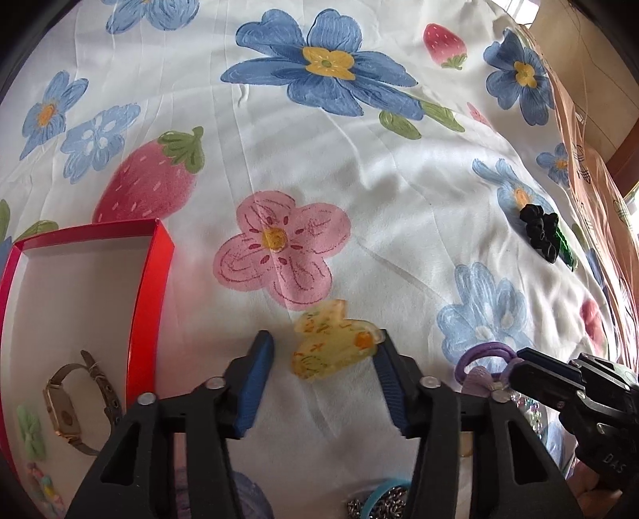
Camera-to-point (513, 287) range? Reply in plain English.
That's 163mm.
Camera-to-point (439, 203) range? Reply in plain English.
That's 178mm.
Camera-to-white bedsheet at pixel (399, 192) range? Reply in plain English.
That's 174mm.
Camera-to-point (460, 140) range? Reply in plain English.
That's 256mm.
